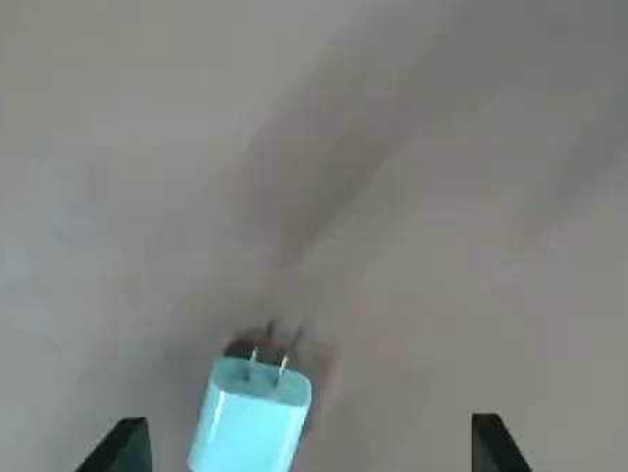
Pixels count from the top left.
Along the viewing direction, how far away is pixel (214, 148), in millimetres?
215mm

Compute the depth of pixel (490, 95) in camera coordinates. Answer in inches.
8.3in

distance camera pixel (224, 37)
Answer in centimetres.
20.2cm

